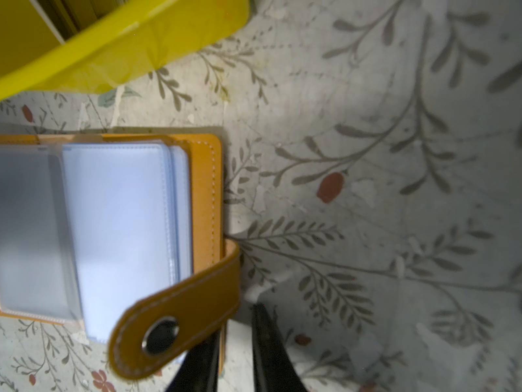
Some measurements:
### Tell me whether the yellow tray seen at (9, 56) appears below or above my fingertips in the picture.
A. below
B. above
B

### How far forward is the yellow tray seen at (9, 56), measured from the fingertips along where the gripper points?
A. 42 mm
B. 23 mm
B

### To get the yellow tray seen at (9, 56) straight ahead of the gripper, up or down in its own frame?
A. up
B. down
A

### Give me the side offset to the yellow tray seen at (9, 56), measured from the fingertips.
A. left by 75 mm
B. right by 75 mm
A

